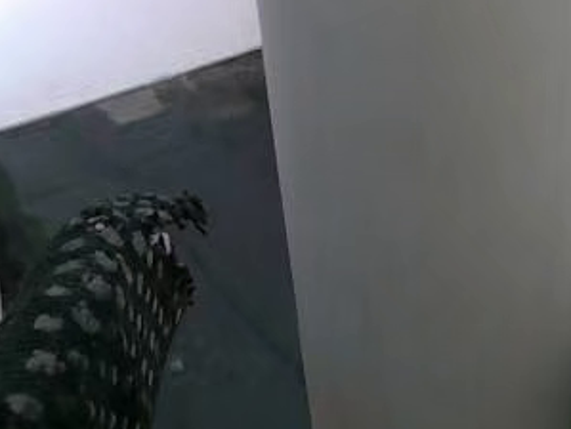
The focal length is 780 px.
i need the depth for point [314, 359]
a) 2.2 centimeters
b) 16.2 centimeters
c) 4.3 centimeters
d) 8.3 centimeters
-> d
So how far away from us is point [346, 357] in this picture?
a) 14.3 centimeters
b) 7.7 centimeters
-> b
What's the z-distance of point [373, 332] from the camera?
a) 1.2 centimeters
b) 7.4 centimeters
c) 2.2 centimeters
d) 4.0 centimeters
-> b
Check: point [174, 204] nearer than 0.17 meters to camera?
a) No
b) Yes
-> b
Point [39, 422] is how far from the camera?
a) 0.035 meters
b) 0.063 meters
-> b
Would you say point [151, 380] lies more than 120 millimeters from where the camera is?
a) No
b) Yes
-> a
